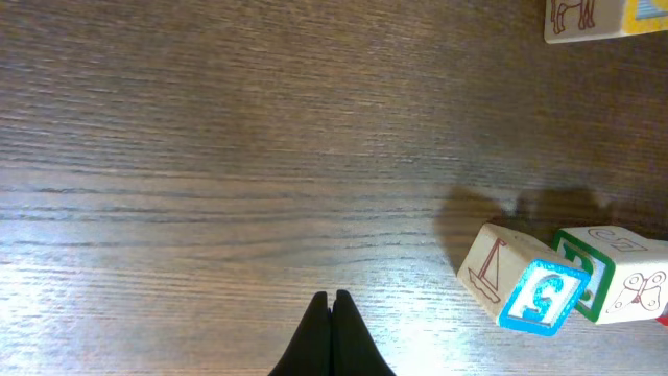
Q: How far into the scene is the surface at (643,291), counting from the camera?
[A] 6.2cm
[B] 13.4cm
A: B
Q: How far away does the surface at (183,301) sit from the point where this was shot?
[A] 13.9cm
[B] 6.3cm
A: A
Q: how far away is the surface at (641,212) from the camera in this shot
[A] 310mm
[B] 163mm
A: B
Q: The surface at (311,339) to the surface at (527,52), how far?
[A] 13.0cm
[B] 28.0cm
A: A
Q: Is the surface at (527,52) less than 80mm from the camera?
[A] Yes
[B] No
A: B
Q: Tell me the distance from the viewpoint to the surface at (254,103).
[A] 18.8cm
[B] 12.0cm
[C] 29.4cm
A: B
